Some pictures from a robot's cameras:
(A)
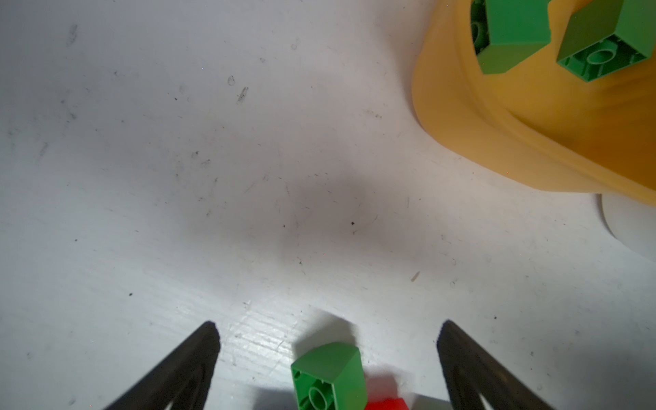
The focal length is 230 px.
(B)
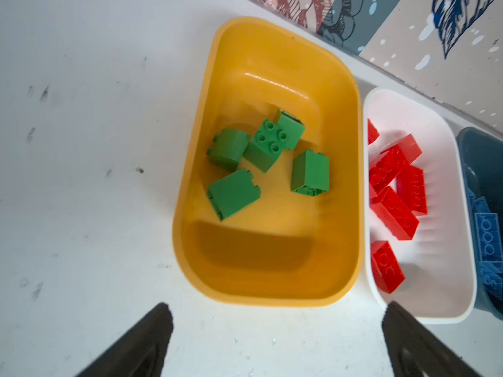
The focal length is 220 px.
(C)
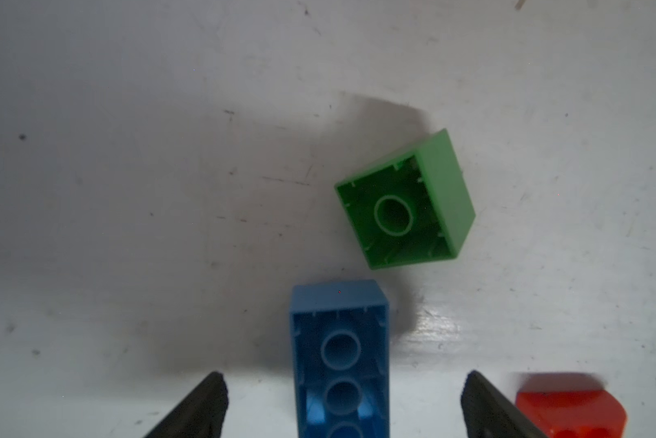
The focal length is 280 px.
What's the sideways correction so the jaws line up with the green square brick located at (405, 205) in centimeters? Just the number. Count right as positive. +2.0
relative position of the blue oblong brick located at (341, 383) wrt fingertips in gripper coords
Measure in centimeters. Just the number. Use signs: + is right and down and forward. (+0.0, +0.0, +0.1)
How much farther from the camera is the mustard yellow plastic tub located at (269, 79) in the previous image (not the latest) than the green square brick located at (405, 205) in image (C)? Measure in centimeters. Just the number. 19.3
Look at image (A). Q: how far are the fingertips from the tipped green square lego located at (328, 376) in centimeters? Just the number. 4.6
